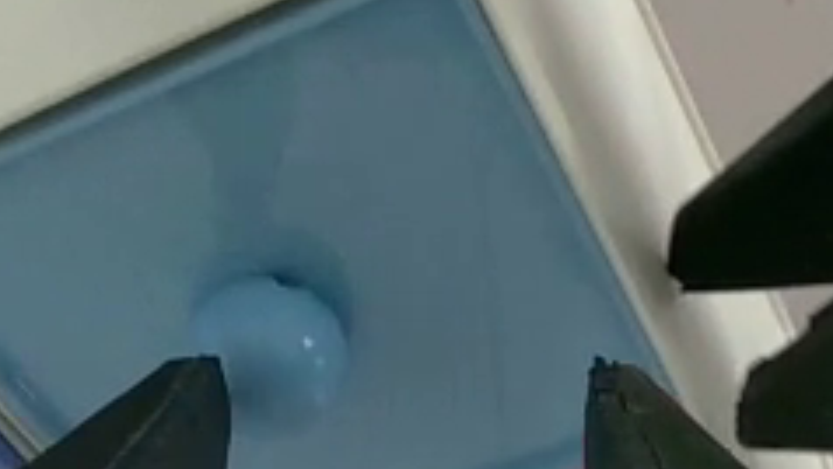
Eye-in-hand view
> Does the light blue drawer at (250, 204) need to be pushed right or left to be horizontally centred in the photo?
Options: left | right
right
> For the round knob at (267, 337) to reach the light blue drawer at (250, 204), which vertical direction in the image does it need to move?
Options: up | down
up
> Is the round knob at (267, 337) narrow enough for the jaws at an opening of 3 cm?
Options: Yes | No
Yes
